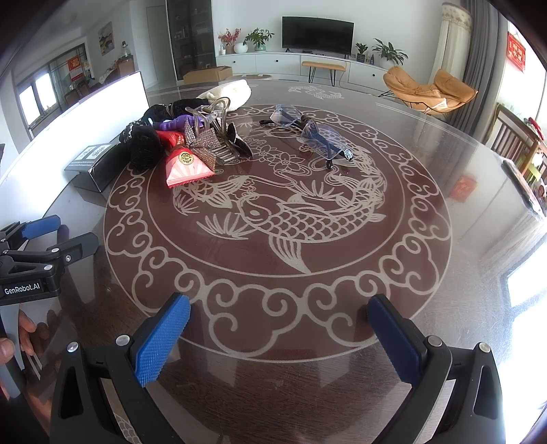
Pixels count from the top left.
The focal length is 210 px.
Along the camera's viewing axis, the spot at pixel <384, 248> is 13.4 centimetres out.
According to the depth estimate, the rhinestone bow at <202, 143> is 17.1 centimetres from the camera.
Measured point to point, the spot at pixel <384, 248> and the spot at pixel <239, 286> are 10.1 centimetres apart.
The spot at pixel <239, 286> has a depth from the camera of 12.0 centimetres.
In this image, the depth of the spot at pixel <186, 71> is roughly 229.7 centimetres.
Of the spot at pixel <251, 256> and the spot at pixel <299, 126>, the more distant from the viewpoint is the spot at pixel <299, 126>.
